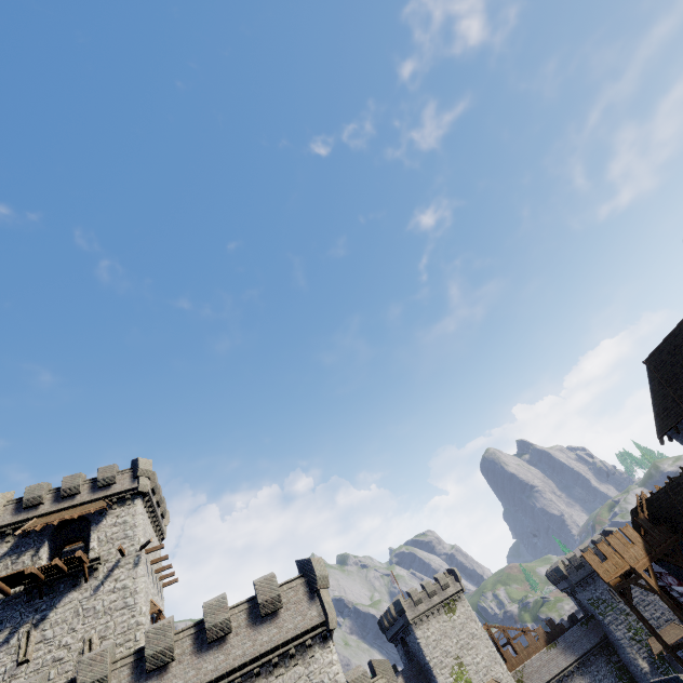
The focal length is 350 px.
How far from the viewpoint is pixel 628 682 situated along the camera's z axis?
45.8 metres

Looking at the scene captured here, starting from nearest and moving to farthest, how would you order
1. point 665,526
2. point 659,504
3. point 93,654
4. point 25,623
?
point 93,654 → point 25,623 → point 665,526 → point 659,504

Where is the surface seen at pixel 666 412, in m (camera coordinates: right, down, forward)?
(28.19, 6.21, 30.01)

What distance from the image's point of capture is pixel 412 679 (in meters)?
45.5

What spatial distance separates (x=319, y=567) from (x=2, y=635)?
21.0 meters

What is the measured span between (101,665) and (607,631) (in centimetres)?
6300

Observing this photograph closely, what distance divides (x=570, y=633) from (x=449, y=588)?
1749 centimetres

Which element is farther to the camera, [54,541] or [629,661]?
[629,661]

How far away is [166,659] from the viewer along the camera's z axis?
1830 cm

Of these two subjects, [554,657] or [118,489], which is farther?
[554,657]

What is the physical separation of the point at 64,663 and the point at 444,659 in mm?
44860

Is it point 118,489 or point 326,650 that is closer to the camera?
point 326,650

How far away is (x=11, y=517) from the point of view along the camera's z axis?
89.5 feet

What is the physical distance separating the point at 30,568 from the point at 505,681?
55.5m

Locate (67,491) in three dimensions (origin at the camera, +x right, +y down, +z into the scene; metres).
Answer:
(-23.04, 12.65, 29.00)

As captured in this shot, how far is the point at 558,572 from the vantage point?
52.8 metres

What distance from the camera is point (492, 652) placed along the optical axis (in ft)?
154

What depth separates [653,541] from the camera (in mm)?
26392

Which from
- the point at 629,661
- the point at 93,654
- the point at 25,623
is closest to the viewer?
the point at 93,654

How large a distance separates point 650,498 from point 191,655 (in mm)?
37618

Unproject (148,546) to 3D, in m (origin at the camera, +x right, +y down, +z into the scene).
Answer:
(-16.73, 17.82, 29.88)

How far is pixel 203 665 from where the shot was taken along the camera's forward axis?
60.9 feet

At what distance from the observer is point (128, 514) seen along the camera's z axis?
29.1 metres
